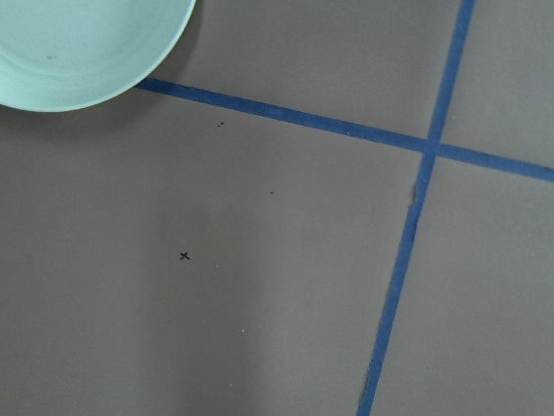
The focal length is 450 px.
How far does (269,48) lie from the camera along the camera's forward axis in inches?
13.72

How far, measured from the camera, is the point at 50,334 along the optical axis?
37.0 centimetres

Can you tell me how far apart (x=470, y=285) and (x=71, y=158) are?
0.334 metres

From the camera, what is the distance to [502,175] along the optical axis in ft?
1.144

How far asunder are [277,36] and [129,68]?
11.4cm

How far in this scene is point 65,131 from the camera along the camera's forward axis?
359 millimetres

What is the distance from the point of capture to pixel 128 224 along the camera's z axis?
14.24 inches

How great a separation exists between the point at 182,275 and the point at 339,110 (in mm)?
181

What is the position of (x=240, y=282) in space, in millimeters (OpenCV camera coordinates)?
(-29, 60, 362)

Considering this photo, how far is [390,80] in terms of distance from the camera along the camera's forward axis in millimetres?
347

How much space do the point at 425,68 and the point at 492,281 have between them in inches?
6.84

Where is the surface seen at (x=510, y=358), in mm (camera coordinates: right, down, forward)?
(187, 120, 358)

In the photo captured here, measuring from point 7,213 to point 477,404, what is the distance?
0.412m

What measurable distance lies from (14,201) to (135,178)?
0.102 metres

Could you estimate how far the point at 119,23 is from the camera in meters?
0.341

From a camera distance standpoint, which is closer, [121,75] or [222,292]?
[121,75]

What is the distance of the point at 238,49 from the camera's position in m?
0.349

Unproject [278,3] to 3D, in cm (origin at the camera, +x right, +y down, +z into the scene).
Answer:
(0.1, -15.7, 34.6)

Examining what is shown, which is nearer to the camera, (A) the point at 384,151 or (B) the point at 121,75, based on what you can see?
(B) the point at 121,75

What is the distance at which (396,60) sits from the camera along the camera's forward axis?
34.6 centimetres

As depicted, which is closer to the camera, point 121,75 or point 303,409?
point 121,75
